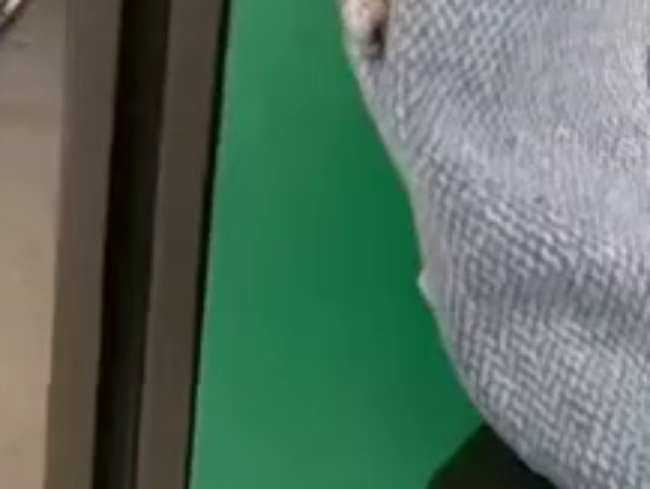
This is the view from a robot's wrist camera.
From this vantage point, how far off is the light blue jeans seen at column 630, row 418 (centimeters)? I'd estimate 7.0 cm.
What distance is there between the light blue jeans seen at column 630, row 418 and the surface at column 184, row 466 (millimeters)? Looks like 82 mm.
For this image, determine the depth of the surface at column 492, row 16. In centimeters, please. Its depth is about 8.0 cm.
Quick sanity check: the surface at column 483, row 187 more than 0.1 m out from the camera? No
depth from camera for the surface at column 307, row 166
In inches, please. Roughly 5.1 in.
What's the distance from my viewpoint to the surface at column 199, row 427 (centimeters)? 13.8 cm, roughly.
